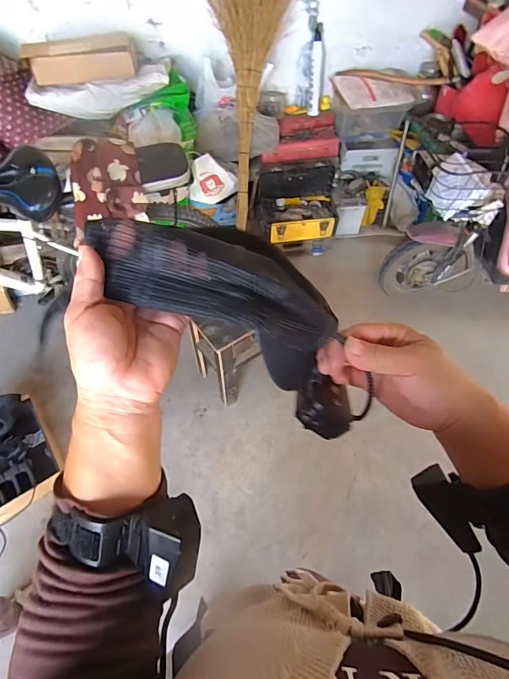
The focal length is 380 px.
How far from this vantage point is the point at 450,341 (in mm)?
1874

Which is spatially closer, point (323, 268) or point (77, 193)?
point (77, 193)

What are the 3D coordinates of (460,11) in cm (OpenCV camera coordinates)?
(91.2, -144.9, 170.2)

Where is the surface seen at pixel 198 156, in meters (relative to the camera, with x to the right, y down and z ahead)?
(-0.239, -0.782, 1.645)

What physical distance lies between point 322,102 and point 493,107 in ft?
2.40

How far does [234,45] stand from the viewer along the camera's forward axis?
4.821 feet

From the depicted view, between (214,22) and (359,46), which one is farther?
(359,46)

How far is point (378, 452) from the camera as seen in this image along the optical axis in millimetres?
1359

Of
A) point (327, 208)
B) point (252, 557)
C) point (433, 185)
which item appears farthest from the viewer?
point (327, 208)

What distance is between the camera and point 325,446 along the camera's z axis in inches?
55.25

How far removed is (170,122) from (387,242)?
128.7cm

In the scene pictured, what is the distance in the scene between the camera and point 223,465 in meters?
1.35

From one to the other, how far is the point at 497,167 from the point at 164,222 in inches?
46.05

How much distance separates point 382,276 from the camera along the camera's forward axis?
1.68 meters

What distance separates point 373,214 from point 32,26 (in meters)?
1.66

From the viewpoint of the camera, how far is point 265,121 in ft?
5.54

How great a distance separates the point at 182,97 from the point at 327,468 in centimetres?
150.7

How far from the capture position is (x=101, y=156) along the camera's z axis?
1.03 meters

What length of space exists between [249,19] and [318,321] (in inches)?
63.64

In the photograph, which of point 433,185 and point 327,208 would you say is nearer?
point 433,185

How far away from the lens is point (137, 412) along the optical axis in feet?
0.85

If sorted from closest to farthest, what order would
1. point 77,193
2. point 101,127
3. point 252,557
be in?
point 77,193
point 252,557
point 101,127

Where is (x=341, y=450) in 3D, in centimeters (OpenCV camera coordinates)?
(31.3, 39.9, 138.7)
